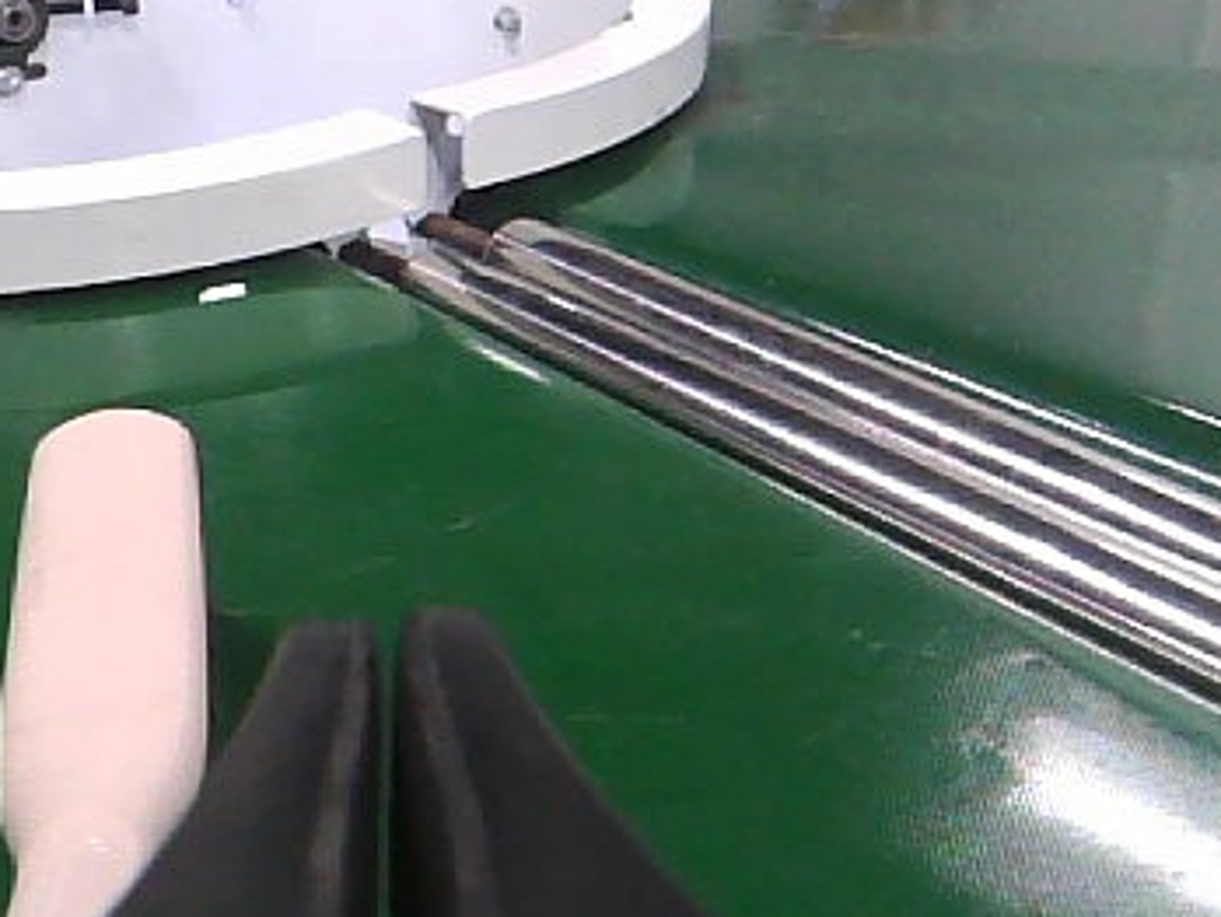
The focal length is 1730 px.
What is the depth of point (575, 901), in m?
0.08
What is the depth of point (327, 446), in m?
0.52
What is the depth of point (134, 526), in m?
0.36
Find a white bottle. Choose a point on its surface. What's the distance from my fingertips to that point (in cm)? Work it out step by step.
Where the fingertips would meet: at (376, 745), depth ≈ 12.0 cm
White bottle: at (106, 652), depth ≈ 32.1 cm
Forward = object depth - fingertip depth = 32.1 - 12.0 = 20.1 cm
Right of the fingertips ≈ -5.0 cm
Down from the fingertips ≈ 3.3 cm
Distance = sqrt(forward^2 + right^2 + down^2) = sqrt(20.1^2 + (-5.0)^2 + 3.3^2) = 21.0 cm
